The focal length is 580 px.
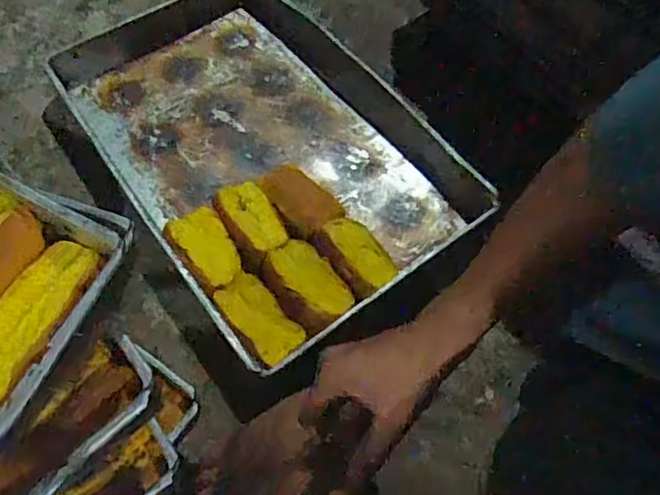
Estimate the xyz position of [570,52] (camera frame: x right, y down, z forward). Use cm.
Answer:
(25.3, -20.9, 63.1)

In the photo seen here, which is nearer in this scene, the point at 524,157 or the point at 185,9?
the point at 524,157

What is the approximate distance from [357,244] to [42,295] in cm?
46.3

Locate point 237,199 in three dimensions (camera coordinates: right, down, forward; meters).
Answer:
(-0.127, -0.066, 0.768)

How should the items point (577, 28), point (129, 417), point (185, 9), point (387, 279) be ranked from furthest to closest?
1. point (185, 9)
2. point (387, 279)
3. point (577, 28)
4. point (129, 417)

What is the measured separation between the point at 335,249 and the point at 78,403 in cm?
41.6

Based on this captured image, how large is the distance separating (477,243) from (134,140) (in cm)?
51.1

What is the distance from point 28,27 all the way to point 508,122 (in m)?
0.803

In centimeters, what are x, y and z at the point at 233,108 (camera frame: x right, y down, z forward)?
(-15.3, -21.9, 88.1)

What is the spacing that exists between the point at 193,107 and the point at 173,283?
299 millimetres

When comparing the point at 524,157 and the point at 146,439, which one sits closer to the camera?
the point at 146,439

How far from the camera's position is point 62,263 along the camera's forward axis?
385mm

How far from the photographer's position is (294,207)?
782 millimetres

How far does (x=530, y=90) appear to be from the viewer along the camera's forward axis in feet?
2.256

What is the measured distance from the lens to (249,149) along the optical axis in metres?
0.856

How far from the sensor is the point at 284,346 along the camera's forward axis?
2.248 feet

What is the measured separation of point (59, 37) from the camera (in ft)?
3.074

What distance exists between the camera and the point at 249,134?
0.867m

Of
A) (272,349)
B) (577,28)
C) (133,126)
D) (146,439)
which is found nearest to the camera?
(146,439)

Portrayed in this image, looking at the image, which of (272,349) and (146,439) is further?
(272,349)

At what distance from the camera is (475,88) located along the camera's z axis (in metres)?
0.693

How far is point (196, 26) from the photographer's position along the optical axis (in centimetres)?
97.0

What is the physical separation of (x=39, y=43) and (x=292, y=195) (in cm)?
52.5
